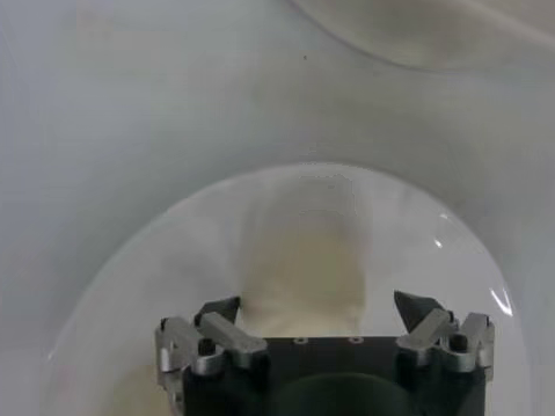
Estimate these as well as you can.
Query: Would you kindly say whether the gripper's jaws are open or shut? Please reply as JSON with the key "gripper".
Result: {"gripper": "open"}
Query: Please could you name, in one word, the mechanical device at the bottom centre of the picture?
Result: Gripper
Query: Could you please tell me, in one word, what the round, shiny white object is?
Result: Plate
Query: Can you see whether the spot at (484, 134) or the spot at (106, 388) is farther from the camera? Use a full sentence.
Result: In this photo, of the spot at (484, 134) and the spot at (106, 388), the more distant one is the spot at (484, 134).
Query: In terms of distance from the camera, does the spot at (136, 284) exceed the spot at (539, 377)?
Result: No
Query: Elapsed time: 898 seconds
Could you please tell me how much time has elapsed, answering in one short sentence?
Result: The elapsed time is 898 seconds.
